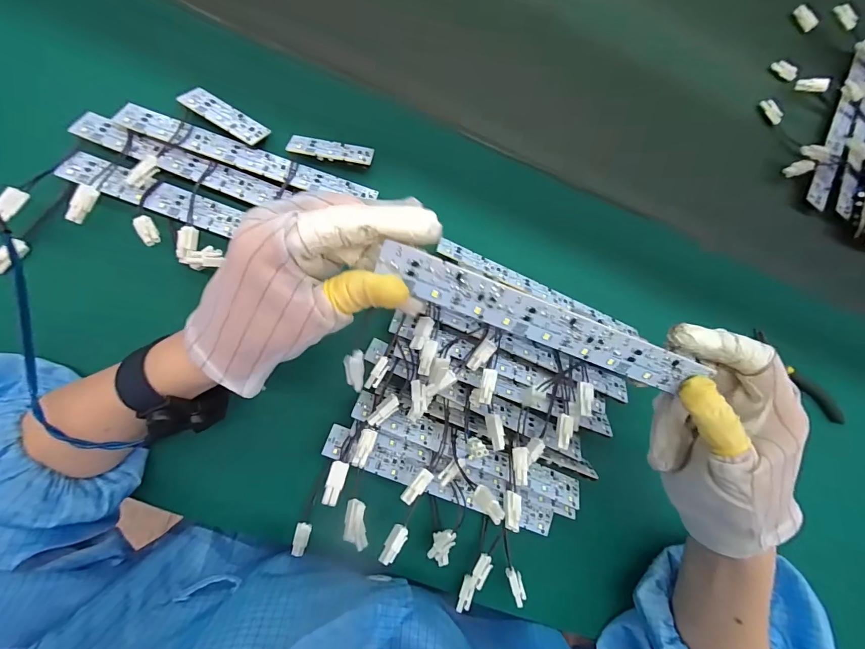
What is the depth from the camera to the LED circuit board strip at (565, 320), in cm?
20.5
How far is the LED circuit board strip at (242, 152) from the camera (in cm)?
30.1
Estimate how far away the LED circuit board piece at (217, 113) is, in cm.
30.2
